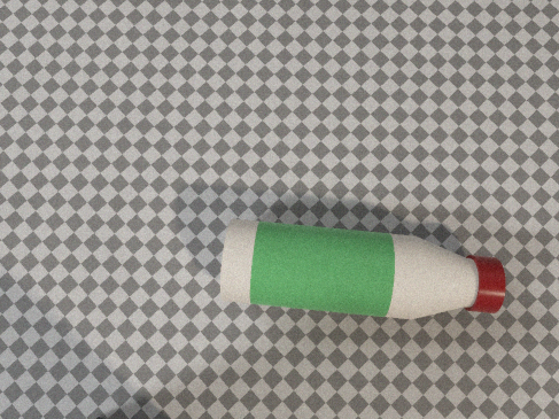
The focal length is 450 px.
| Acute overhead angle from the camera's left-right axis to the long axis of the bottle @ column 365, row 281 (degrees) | 6 |
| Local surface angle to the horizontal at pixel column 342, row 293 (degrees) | 31 |
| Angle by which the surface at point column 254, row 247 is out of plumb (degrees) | 72 |
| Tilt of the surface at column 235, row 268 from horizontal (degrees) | 11 |
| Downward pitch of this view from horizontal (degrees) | 82 |
